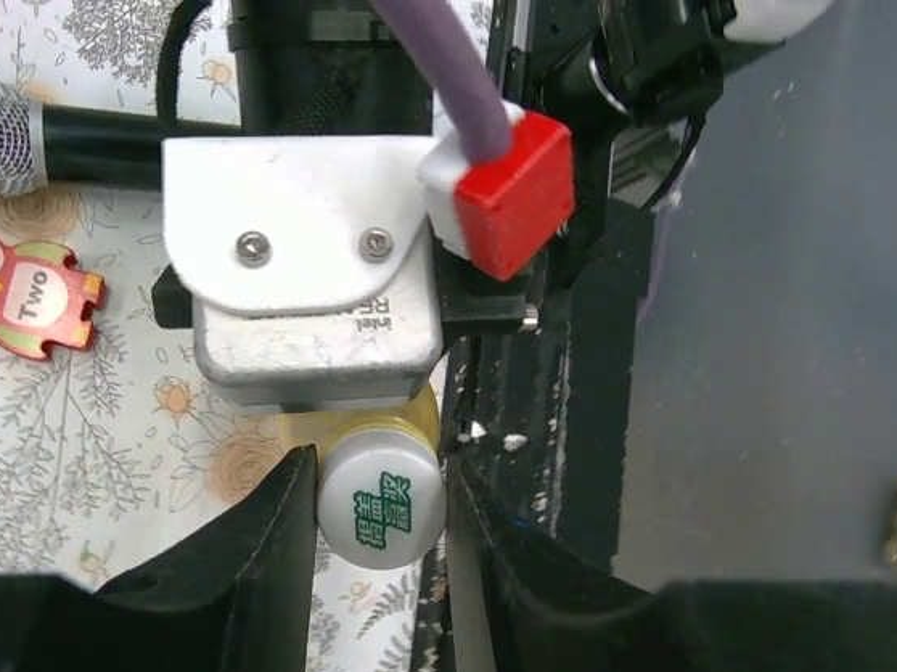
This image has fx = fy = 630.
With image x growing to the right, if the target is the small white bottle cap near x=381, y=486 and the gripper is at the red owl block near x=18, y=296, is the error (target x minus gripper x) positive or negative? positive
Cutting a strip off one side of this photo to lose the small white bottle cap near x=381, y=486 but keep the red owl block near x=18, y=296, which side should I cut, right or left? right
